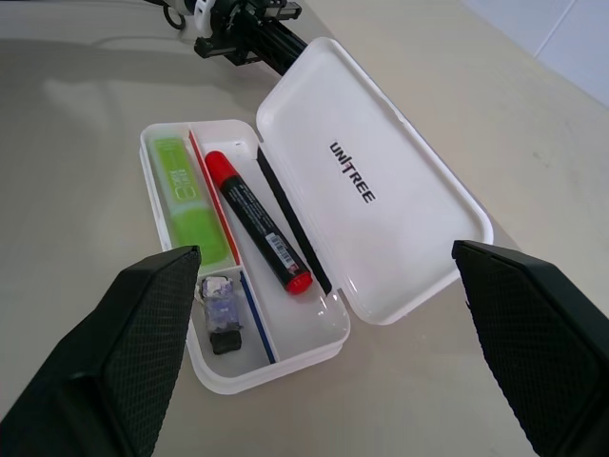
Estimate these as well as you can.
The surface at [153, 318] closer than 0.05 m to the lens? No.
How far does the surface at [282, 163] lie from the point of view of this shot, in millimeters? Around 301 mm.
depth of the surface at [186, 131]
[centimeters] The depth is 29.7 cm.
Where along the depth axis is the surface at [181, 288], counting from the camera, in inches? The surface at [181, 288] sits about 3.5 in away.
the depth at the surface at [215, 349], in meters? Around 0.197 m.
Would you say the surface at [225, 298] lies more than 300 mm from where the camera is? No.
